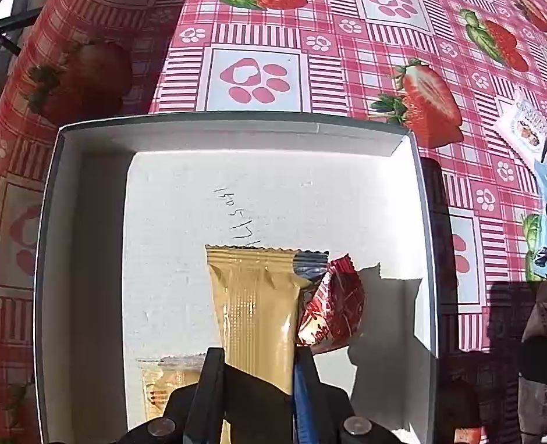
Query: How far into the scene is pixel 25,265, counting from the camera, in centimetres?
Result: approx. 17.5 centimetres
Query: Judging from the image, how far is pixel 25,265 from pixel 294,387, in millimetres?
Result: approx. 173 millimetres
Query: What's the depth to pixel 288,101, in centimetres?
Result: approx. 23.8 centimetres
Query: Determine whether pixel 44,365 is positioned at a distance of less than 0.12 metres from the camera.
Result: no
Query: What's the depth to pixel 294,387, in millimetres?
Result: approx. 99 millimetres
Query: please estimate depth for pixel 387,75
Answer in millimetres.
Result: approx. 257 millimetres
